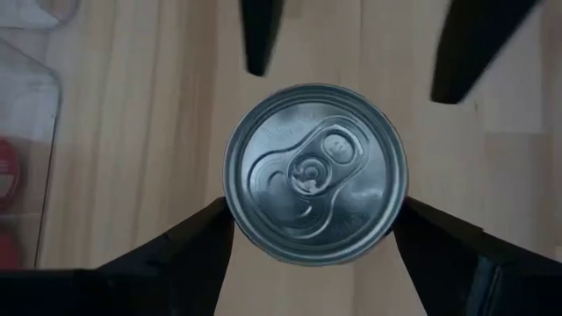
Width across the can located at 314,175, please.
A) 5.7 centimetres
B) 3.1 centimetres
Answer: A
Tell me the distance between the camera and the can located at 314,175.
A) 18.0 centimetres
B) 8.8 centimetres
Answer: B
